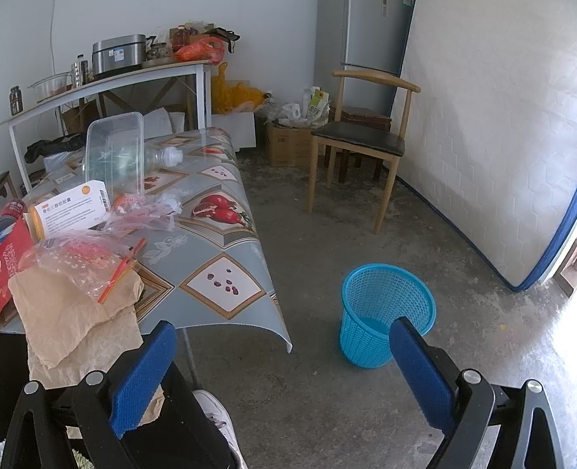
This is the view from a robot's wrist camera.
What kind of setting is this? It is a cluttered indoor room with a bare concrete floor and pale walls.
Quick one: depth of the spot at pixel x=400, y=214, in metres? About 1.376 meters
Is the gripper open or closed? The gripper is open, with its two fingers spread wide apart.
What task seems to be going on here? It looks like items are being cleared up, perhaps by putting rubbish into the blue basket, though nothing is being held yet.
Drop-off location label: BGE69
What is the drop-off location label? The drop-off location label is BGE69.
